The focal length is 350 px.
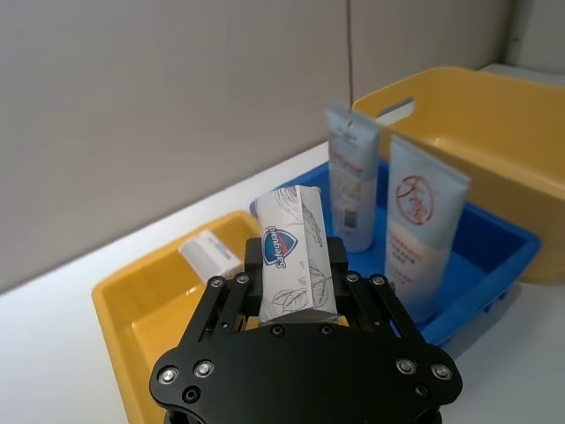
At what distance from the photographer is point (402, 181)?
0.883 feet

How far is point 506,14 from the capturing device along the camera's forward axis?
2.560 ft

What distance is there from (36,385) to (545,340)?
48.6 centimetres

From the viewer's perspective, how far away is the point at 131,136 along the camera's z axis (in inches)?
16.46

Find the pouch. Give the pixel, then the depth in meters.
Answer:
(296, 243), 0.150 meters

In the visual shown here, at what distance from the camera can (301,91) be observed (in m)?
0.54

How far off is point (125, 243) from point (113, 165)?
11.3 cm

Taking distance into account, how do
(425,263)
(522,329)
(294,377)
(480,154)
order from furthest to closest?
1. (480,154)
2. (522,329)
3. (425,263)
4. (294,377)

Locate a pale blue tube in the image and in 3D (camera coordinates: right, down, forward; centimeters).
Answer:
(352, 173), at (6.9, -3.8, 34.0)

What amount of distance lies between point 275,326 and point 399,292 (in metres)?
0.22

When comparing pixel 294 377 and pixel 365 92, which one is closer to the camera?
pixel 294 377

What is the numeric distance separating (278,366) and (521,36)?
97.7 cm

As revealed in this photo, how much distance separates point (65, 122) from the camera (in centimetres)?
36.7

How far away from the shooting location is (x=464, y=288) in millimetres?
361

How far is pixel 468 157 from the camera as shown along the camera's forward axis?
1.788 feet

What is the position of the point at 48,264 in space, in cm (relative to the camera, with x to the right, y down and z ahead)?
(-29.9, 6.7, 44.0)

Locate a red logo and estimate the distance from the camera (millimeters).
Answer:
(421,222), 261 millimeters

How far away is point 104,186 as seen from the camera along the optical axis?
43.2 cm

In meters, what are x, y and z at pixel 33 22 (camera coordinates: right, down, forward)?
(-0.224, -0.171, 0.309)

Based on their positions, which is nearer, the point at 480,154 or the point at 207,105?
the point at 207,105
